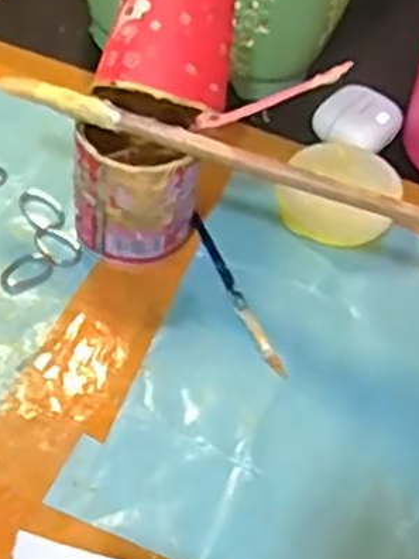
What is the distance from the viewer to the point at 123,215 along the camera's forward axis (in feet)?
1.446

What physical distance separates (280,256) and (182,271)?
56mm

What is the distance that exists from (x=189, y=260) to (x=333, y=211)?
84 mm

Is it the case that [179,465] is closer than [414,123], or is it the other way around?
[179,465]

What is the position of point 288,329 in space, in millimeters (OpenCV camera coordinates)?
(41, 27, 457)

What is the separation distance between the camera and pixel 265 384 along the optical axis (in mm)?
434

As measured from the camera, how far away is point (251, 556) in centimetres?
37.4

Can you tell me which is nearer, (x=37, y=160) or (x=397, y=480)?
(x=397, y=480)

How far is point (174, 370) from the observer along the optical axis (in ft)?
1.421

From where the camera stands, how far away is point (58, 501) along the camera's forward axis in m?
0.379

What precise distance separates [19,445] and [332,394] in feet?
0.516

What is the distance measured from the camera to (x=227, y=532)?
0.380 meters

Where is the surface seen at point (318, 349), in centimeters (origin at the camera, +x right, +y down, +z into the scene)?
(5.6, 3.7, 45.2)

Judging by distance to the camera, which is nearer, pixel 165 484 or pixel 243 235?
pixel 165 484

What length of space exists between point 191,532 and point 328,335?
0.136m

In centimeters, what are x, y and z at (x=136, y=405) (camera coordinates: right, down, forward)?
(-3.6, 6.2, 41.8)

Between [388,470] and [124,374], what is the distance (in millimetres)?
136

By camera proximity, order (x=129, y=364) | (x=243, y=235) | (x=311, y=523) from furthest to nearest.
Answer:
(x=243, y=235)
(x=129, y=364)
(x=311, y=523)

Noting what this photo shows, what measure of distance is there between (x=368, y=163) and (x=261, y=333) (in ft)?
0.414

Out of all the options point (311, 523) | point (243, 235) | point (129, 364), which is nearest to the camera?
point (311, 523)

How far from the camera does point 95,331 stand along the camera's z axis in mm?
442

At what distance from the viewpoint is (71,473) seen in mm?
388

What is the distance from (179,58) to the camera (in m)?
0.422
